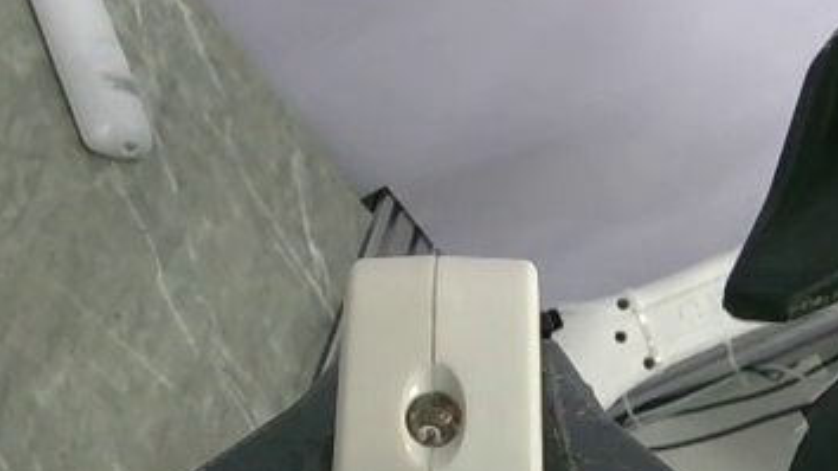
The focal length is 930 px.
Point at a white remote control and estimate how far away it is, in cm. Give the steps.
Pixel: (69, 8)
Endpoints: (50, 52), (112, 28)
Size in the image = √((112 - 50)² + (52 - 28)²) = 66 px
Real size ≈ 3.6 cm
Distance = focal length × real size / size in the image = 930 × 3.6 / 66 = 50.7 cm
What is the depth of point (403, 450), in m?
0.08
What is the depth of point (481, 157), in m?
0.78
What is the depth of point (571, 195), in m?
0.80
